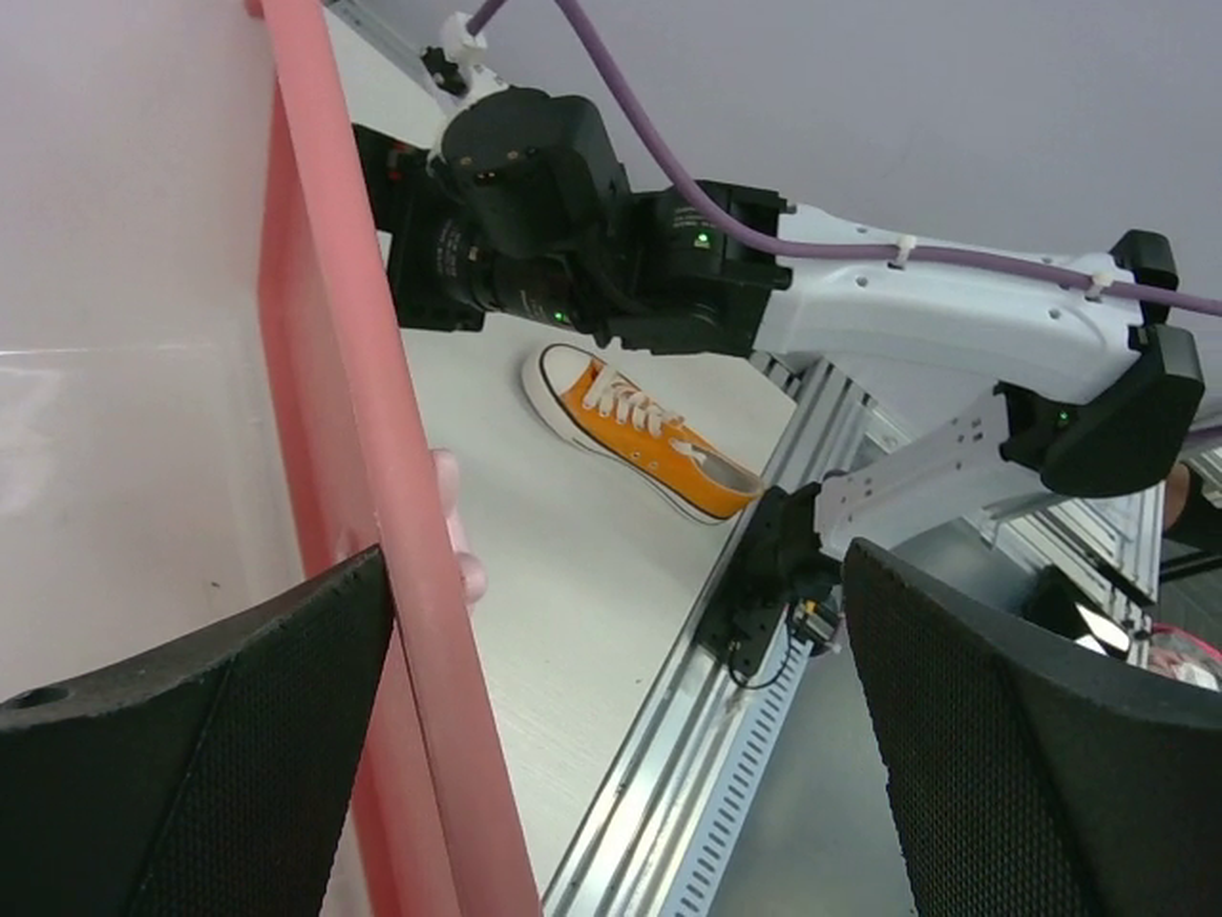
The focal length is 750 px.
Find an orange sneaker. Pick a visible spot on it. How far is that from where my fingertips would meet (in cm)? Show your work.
Where the fingertips would meet: pixel (613, 554), depth ≈ 14.9 cm
Orange sneaker: pixel (583, 396), depth ≈ 68.3 cm
Ahead = object depth - fingertip depth = 68.3 - 14.9 = 53.4 cm
Right of the fingertips ≈ -3.4 cm
Down from the fingertips ≈ -7.7 cm
Distance = √(ahead² + right² + down²) = √(53.4² + (-3.4)² + (-7.7)²) = 54.1 cm
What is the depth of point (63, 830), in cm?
6.7
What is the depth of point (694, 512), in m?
0.736
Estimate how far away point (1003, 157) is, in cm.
66.3
